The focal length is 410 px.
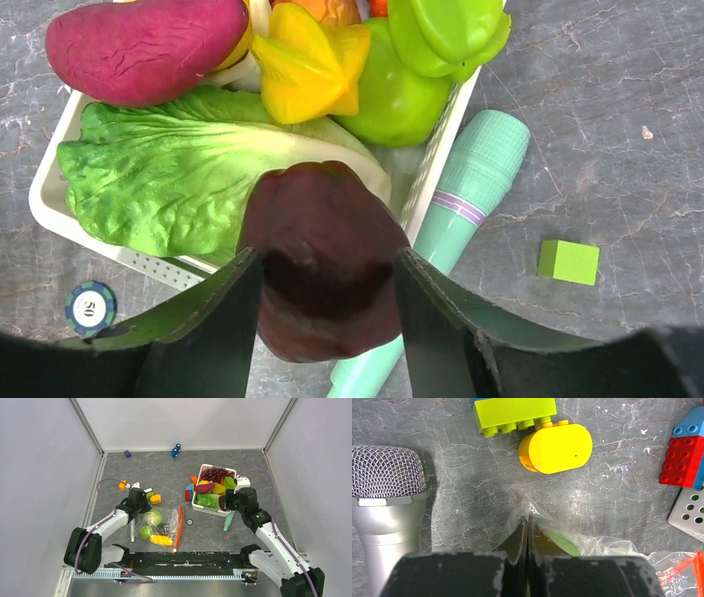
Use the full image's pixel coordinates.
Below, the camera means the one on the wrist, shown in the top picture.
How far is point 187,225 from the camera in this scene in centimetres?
19.0

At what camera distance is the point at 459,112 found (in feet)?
0.69

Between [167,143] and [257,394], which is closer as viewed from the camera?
[167,143]

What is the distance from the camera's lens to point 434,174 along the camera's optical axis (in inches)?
8.19

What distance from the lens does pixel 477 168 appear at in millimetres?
249

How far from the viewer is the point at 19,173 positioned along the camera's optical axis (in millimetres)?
311

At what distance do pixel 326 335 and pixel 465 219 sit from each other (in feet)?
0.45

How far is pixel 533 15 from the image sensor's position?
0.995 ft

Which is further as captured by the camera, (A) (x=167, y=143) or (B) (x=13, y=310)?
(B) (x=13, y=310)

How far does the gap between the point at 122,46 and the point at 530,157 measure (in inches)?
10.09

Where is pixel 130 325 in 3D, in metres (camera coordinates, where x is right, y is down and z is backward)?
(-0.043, 0.025, -0.076)

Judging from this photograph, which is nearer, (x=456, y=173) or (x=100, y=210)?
(x=100, y=210)

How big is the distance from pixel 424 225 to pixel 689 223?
0.18 meters

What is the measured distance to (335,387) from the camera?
25.4cm

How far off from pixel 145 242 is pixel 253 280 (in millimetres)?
85

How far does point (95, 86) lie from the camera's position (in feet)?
0.61

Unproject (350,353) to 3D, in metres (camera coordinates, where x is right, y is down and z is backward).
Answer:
(-0.001, 0.057, -0.148)
